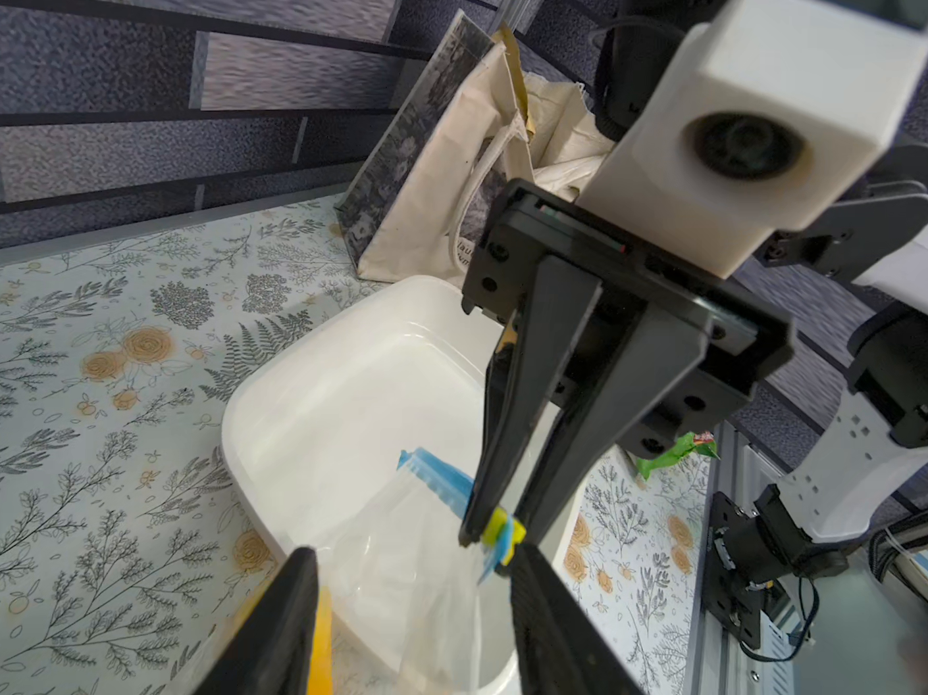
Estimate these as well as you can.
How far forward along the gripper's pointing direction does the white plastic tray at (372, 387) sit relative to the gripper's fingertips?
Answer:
The white plastic tray at (372, 387): 35.2 centimetres.
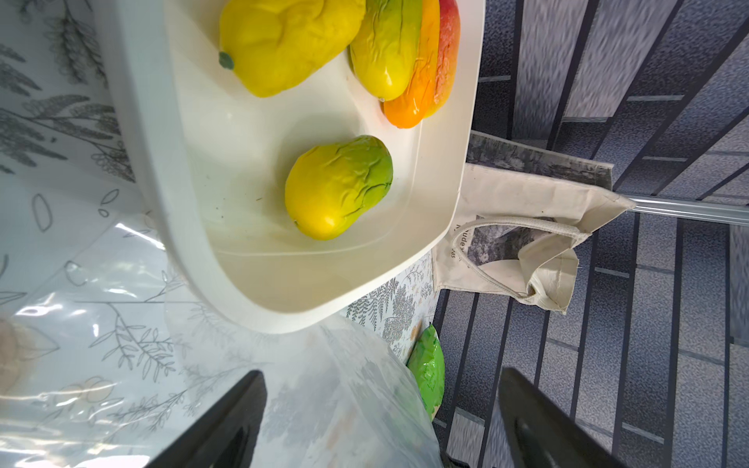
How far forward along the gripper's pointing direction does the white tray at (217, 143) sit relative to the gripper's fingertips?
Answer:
The white tray at (217, 143): 8.7 centimetres.
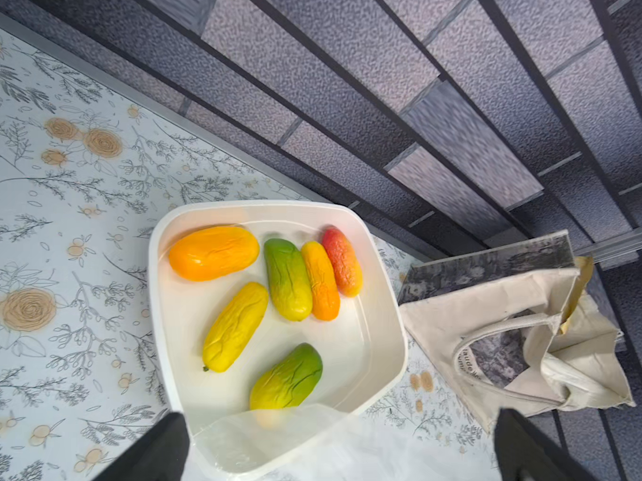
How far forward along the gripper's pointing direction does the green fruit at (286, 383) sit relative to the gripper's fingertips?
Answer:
The green fruit at (286, 383): 21.1 centimetres.
